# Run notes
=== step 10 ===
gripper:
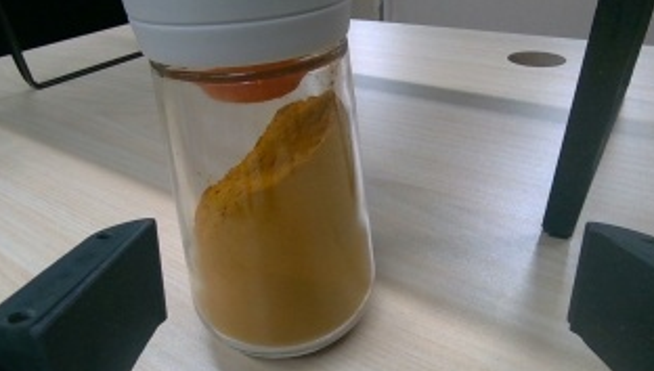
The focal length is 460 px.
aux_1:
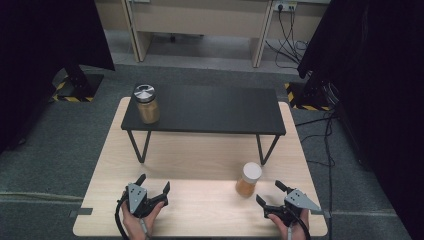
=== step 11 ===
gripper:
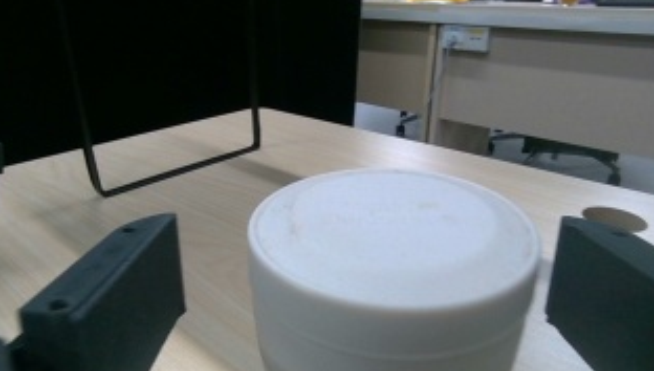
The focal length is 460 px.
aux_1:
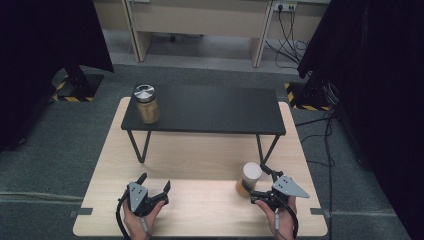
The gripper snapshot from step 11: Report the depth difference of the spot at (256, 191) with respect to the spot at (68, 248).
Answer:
by 7.9 centimetres
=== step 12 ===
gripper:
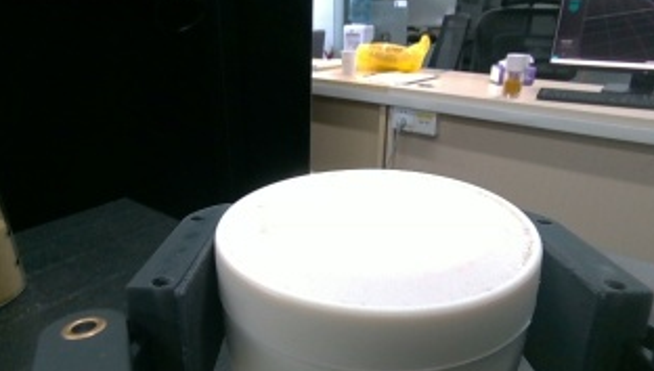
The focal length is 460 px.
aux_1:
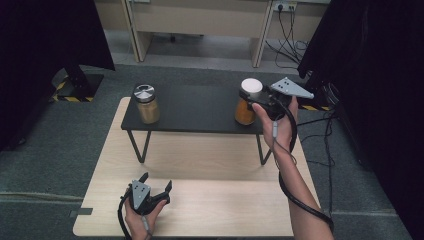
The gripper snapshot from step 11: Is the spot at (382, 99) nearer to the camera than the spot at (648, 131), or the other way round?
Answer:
the spot at (648, 131)
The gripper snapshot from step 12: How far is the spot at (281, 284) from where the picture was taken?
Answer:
It's 6.7 centimetres away.
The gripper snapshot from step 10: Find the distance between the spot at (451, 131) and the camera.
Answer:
28.4 centimetres.
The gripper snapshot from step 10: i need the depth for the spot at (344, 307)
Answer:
That's 15.3 centimetres.
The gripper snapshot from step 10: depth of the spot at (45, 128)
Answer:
Approximately 33.6 centimetres.
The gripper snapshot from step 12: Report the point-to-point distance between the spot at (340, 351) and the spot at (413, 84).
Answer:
170.9 centimetres
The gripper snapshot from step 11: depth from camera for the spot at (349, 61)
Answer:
Around 176.1 centimetres.
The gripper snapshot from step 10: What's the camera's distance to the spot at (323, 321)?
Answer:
Depth: 14.9 centimetres.
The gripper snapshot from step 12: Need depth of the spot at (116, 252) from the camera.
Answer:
I'd say 33.8 centimetres.
